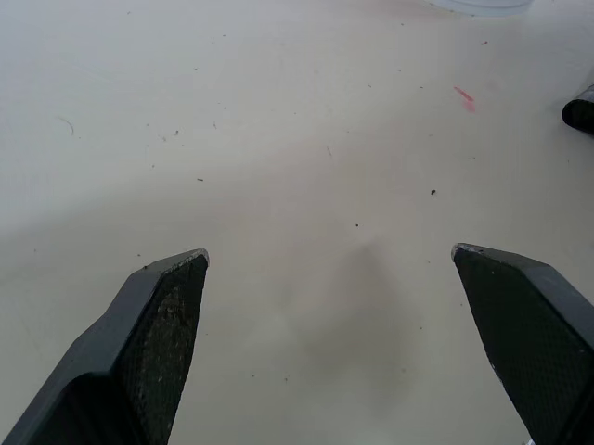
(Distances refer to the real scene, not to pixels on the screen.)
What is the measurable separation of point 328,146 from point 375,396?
0.113 meters

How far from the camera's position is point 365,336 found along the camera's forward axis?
129 mm

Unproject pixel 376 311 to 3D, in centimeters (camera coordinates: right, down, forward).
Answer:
(2.9, 3.3, 13.5)

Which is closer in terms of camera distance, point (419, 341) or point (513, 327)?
point (513, 327)

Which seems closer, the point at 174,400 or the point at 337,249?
the point at 174,400

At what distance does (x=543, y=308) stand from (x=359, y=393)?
0.070 metres

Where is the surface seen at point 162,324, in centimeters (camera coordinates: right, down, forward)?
(-2.6, 1.9, 6.9)

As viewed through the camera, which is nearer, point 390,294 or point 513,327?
point 513,327

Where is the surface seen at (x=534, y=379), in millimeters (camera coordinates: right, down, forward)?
(45, 30, 70)

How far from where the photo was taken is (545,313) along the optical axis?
66 mm

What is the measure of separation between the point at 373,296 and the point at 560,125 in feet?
0.577

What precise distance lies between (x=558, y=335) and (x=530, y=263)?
19 millimetres

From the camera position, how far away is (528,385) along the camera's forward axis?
0.071 meters

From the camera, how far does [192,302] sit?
0.088 meters

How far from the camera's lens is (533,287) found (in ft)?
0.229

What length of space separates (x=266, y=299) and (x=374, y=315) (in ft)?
0.130

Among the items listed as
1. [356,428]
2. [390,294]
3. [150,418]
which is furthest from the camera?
[390,294]

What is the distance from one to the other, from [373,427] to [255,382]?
0.039 m

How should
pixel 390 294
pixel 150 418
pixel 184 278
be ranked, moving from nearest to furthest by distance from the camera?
1. pixel 150 418
2. pixel 184 278
3. pixel 390 294

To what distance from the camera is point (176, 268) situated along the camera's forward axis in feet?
0.264

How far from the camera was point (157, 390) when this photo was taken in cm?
6.6

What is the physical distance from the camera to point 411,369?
0.403 feet

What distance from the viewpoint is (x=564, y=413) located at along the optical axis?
62mm
